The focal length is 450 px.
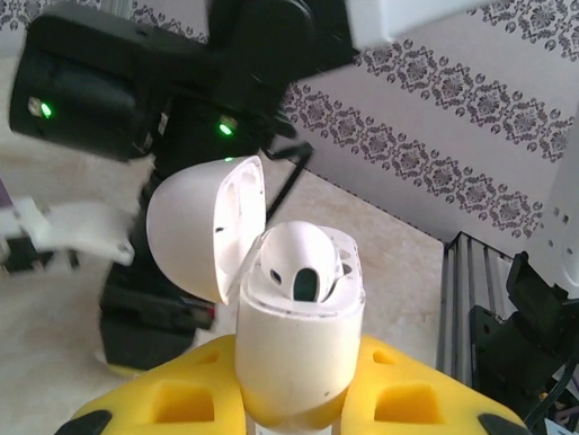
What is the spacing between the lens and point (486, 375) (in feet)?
1.484

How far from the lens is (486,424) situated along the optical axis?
6.1cm

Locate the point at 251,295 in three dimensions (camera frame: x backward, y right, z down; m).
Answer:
(-0.068, -0.006, 0.012)

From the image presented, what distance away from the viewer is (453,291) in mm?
589

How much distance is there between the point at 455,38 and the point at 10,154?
1.981 ft

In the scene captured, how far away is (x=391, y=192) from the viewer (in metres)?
0.765

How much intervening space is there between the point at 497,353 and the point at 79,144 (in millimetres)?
434

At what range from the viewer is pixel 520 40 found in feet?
2.023

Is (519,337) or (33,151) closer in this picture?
(519,337)

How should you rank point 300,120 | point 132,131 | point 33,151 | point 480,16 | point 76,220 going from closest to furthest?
point 132,131 < point 76,220 < point 33,151 < point 480,16 < point 300,120

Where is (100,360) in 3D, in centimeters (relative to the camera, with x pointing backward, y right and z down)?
(-31.1, -13.2, 10.0)

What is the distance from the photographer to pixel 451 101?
0.679 meters

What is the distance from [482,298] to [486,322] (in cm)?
7.2

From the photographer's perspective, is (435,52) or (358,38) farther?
(435,52)

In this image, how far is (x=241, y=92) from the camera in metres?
0.204

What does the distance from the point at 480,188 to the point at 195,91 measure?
61.3 centimetres

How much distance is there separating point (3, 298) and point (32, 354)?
5.6 cm

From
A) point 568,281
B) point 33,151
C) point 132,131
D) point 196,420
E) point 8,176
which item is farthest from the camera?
point 33,151

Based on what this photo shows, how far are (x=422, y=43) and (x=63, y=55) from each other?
58.4cm

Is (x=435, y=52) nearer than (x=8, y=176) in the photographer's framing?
No

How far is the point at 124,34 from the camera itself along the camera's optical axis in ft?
0.671

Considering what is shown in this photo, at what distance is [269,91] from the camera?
8.09 inches

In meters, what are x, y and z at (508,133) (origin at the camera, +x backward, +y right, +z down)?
(-0.669, 0.335, -0.128)
